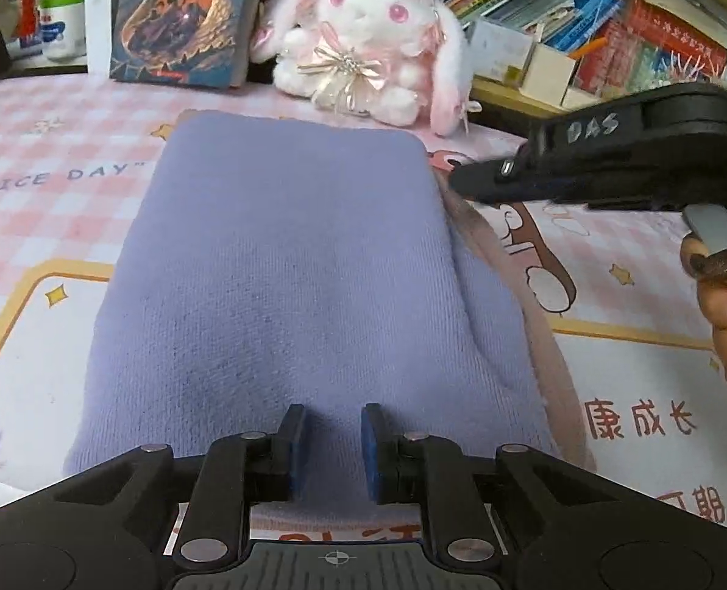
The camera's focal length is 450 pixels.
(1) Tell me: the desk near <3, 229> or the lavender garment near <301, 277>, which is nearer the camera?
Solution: The lavender garment
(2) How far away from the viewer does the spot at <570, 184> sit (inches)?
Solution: 7 inches
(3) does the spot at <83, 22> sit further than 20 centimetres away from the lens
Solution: Yep
